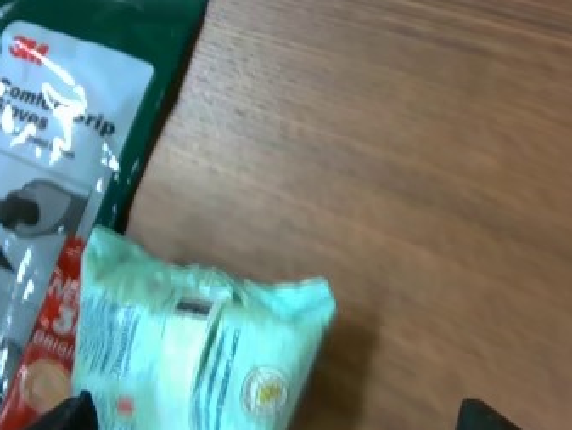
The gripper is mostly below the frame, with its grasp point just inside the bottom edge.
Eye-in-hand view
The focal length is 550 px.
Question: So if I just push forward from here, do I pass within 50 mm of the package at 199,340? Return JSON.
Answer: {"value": true}

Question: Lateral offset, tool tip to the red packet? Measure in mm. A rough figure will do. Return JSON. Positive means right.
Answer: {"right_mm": -80}

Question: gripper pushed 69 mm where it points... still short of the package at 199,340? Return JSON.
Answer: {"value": false}

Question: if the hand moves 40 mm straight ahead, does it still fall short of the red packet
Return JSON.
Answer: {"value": true}

